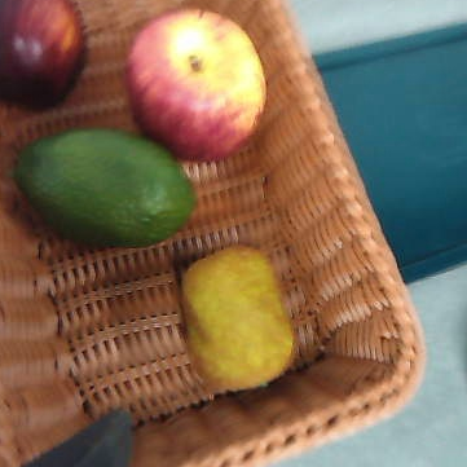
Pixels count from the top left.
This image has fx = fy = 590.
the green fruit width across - 0.055 meters
